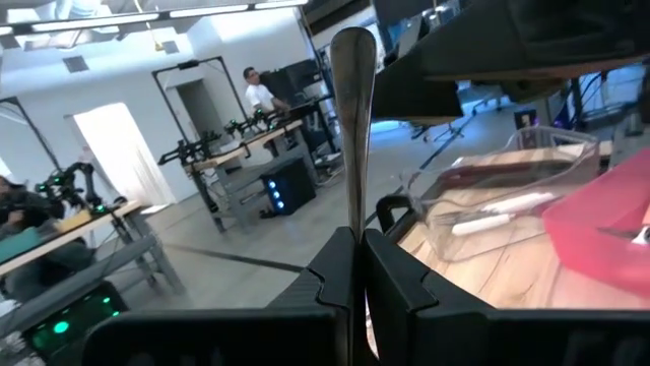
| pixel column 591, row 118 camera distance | 2.28 m |
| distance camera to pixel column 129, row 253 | 2.42 m |
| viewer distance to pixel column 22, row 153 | 3.52 m |
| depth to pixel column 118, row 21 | 3.12 m |
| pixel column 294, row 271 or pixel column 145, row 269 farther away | pixel column 145, row 269 |
